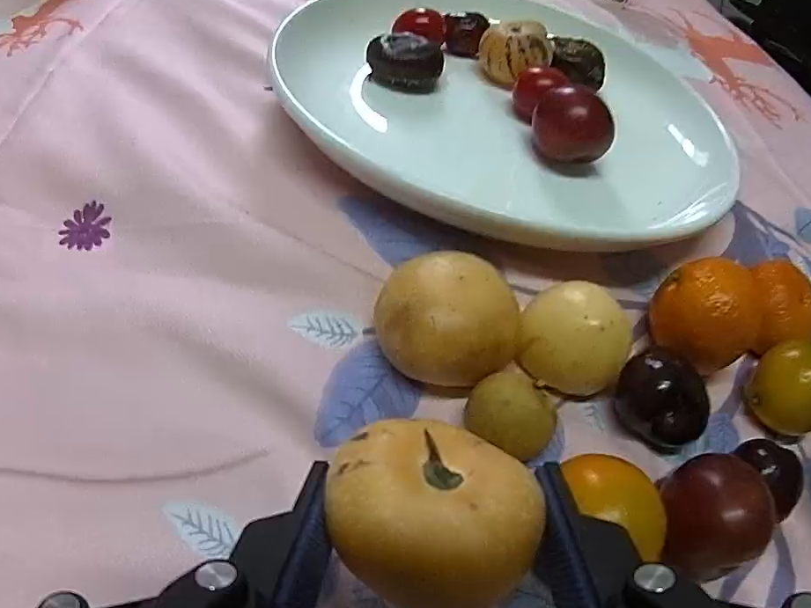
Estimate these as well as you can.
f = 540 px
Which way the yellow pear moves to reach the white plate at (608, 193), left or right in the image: right.
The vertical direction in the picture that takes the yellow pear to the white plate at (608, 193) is up.
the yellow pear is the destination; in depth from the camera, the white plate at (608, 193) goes closer
